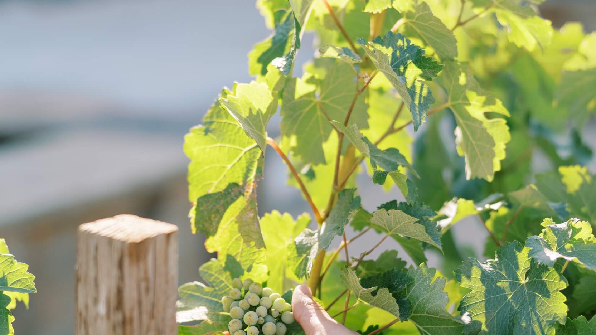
Q: what's the real distance the bunch of green grapes at x=257, y=326 to the grape leaf at x=475, y=122
A: 285 millimeters
Q: What's the distance from my viewpoint to the bunch of green grapes at x=257, y=326?
A: 1018 millimeters
Q: what depth is the grape leaf at x=475, y=122 at
A: 1094 millimeters
